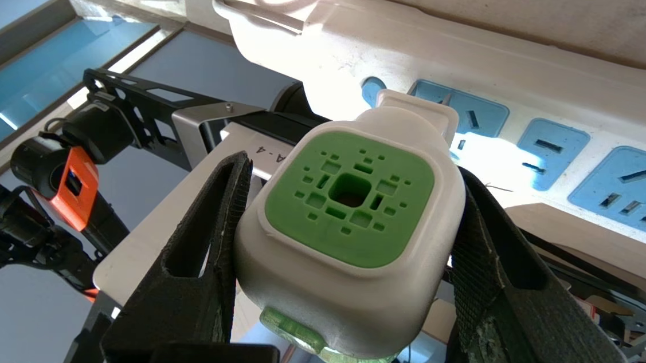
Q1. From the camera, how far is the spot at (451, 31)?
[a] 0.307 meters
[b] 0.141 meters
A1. b

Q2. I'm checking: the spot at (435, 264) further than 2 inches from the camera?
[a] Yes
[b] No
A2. a

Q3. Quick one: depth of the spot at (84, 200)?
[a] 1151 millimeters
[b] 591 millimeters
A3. b

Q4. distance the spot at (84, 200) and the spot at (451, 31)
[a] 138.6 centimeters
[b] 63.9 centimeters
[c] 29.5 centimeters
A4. b

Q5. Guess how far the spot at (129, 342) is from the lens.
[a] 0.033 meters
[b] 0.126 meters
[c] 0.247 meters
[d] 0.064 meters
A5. d

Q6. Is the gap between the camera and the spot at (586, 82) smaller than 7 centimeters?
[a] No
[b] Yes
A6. a

